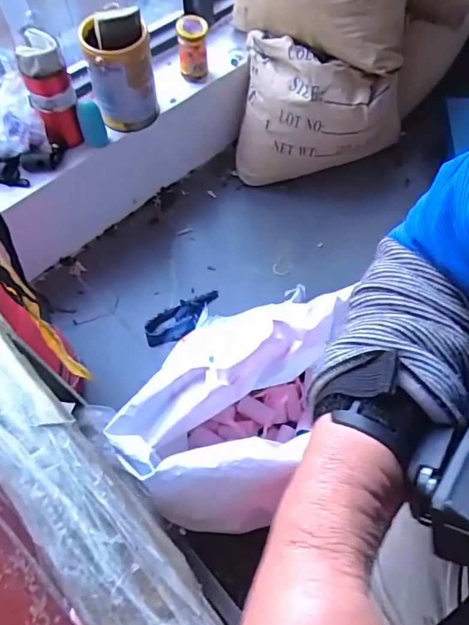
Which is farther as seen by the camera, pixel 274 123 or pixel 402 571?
pixel 274 123

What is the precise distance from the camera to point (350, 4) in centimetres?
87.3

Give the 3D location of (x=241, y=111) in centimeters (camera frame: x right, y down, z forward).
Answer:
(1.6, -47.5, 112.4)

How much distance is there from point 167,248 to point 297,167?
0.365 meters

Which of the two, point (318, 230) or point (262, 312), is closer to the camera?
point (262, 312)

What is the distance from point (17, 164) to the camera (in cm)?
95.9

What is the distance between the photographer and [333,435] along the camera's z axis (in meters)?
0.202

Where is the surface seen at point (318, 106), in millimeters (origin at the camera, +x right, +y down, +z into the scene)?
(176, -429, 994)

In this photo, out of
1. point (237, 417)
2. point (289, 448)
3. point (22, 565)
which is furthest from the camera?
point (237, 417)

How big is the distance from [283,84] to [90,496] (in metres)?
0.977

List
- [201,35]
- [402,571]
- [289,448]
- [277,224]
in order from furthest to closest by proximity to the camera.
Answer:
1. [277,224]
2. [201,35]
3. [289,448]
4. [402,571]

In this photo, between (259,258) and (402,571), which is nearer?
(402,571)

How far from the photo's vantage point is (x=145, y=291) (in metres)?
1.076

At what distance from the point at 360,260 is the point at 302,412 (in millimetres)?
471

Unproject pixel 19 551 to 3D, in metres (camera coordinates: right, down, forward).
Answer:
(-0.105, 0.116, 0.232)

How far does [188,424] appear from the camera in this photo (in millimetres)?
657

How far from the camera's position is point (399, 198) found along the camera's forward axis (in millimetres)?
1201

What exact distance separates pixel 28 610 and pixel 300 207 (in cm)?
106.4

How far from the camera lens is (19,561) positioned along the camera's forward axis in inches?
9.08

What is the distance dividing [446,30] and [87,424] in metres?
1.190

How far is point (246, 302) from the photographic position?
1.071m

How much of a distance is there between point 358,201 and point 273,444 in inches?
29.19

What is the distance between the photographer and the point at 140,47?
896mm
